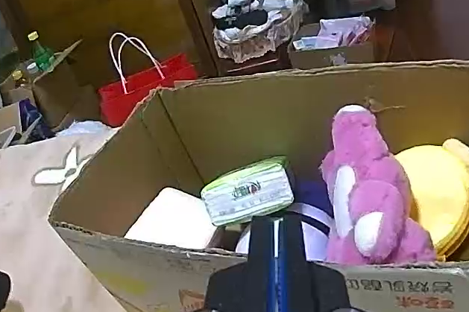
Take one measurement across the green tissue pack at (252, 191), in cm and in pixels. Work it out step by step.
True size ≈ 5.5 cm
Edges: (205, 208), (289, 179)
Size in the image = √((289 − 205)² + (208 − 179)²) = 89 px
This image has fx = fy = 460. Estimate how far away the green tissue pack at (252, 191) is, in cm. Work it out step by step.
Depth = focal length × true size / size in the image = 460 × 5.5 / 89 = 28.4 cm
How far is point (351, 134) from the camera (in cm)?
24.6
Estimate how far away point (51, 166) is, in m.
0.514
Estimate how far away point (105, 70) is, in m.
1.566
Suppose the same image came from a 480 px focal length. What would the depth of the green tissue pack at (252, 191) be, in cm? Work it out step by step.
Depth = focal length × true size / size in the image = 480 × 5.5 / 89 = 29.7 cm
